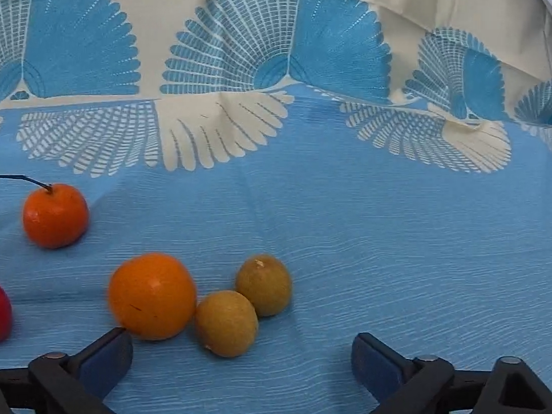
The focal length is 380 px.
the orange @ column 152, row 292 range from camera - 14.0 cm.
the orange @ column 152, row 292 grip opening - 3.5 cm.
